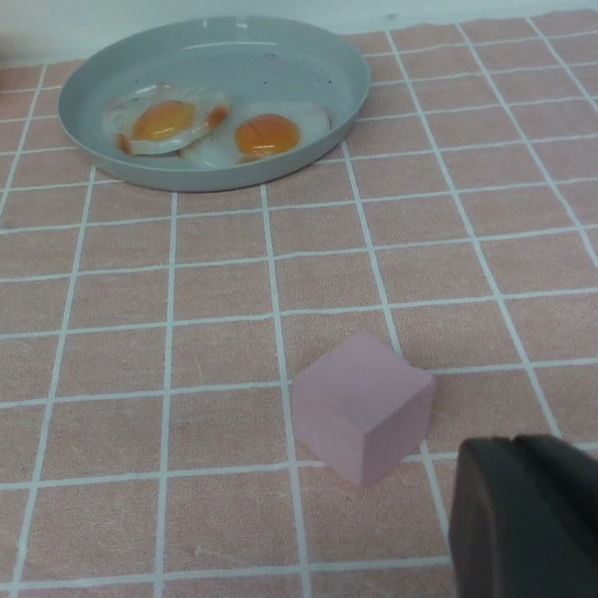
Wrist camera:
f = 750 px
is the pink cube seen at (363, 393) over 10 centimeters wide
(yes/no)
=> No.
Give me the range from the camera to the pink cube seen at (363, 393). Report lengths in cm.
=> 25.0
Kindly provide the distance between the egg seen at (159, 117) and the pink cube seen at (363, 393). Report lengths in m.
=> 0.257
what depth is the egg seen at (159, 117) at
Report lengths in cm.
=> 44.8
